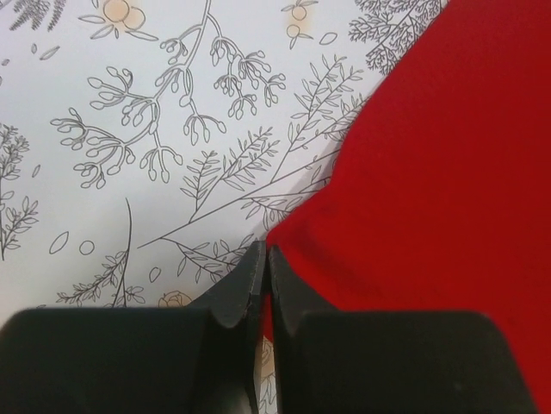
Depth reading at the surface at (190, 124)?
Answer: 5.8 in.
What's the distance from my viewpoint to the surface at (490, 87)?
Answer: 6.5 in.
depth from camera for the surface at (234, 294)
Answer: 3.5 in.
